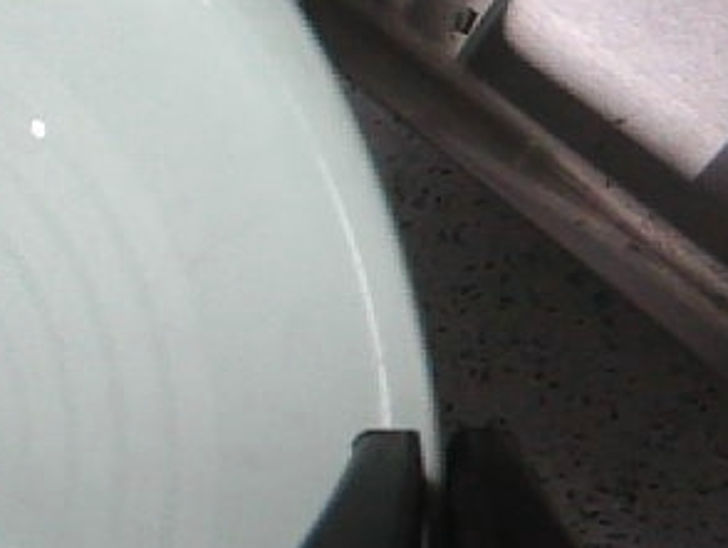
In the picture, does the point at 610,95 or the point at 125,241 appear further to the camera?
the point at 610,95

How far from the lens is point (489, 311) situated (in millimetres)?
243

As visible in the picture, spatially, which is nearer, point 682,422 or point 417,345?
point 417,345

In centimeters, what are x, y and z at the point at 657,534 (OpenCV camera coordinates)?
(5.3, 4.7, 22.2)

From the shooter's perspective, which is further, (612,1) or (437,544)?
(612,1)

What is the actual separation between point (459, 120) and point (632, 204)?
0.259 ft

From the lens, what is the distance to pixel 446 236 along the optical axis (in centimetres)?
24.9

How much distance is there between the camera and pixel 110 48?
5.66 inches

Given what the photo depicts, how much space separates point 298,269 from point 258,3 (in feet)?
0.095

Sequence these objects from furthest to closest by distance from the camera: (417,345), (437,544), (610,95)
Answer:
(610,95), (417,345), (437,544)

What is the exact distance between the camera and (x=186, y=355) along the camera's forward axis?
140 millimetres

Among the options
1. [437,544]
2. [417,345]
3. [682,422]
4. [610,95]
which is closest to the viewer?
[437,544]

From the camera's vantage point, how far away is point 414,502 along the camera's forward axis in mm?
100

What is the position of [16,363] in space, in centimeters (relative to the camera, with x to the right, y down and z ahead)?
(-4.1, 1.0, 14.9)

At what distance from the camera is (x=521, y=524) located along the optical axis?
0.316 feet

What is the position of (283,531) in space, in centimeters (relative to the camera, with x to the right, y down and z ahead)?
(-0.9, 2.8, 13.5)

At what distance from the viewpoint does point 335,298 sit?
5.26 inches

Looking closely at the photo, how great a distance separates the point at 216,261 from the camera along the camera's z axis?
0.139 metres

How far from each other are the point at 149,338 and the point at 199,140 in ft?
0.077

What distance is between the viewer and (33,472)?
0.148 metres

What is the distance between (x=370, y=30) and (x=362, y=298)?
377mm

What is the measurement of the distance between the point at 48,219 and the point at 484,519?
73 mm
